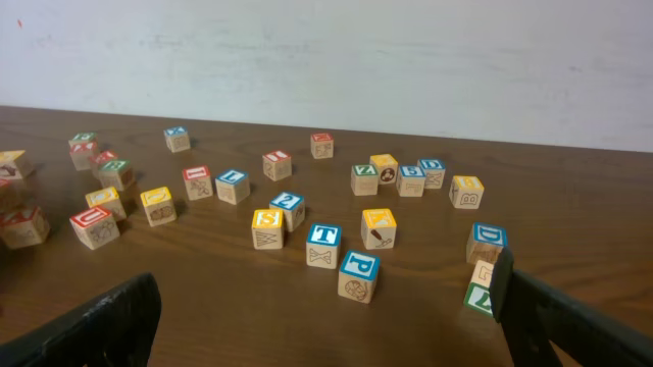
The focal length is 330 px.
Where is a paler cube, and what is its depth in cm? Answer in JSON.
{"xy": [289, 202], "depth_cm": 36.4}
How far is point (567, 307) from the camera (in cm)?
7.1
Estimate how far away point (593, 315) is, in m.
0.07
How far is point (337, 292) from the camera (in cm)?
30.1
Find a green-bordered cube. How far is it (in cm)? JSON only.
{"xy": [363, 171], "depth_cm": 42.2}
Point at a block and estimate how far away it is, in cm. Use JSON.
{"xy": [359, 268], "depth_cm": 28.1}
